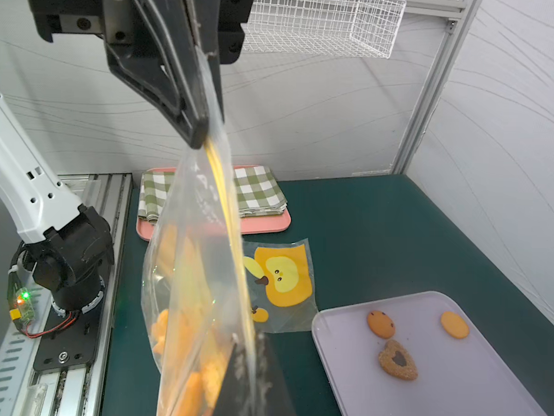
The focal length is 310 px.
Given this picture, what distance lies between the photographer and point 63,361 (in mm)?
387

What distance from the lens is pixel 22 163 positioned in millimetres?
316

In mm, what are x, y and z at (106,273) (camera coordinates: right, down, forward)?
(-280, 98, 492)

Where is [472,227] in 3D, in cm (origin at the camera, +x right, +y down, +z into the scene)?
(43.8, 3.8, 75.6)

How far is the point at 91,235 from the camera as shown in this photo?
0.388 metres

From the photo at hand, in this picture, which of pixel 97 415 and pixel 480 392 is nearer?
pixel 97 415

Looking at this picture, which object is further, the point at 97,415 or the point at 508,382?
the point at 508,382

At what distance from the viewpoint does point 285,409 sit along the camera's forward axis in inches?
2.75

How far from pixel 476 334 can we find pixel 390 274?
15.1 centimetres

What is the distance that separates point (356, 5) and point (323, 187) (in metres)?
0.386

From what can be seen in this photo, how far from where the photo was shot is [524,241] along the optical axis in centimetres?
65.4

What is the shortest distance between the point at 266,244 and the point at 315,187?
0.246m

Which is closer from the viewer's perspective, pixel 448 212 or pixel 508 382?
pixel 508 382

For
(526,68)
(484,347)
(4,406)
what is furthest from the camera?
(526,68)

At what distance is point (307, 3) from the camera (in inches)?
22.95

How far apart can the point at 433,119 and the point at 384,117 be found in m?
0.134

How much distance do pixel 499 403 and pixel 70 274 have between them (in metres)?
0.597

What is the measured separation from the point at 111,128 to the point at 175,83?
0.625 meters

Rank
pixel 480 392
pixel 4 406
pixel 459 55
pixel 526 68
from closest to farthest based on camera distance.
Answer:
1. pixel 4 406
2. pixel 480 392
3. pixel 526 68
4. pixel 459 55

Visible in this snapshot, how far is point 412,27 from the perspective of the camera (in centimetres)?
69.1

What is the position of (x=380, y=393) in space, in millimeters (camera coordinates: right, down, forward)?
(137, 232, 458)

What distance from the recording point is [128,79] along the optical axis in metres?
0.138

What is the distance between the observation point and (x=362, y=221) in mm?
739
